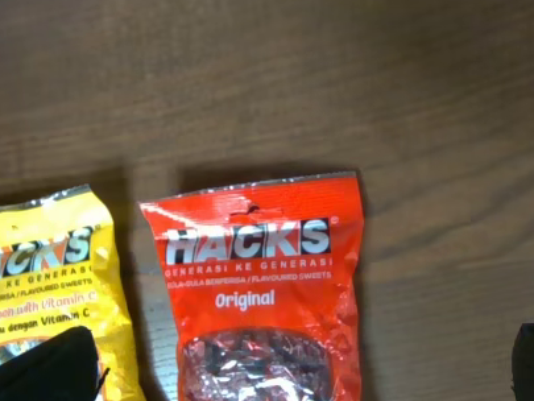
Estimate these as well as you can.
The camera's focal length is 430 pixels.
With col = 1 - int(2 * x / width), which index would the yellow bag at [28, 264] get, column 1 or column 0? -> Column 1.
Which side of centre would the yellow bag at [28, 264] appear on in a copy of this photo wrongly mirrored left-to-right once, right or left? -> Right.
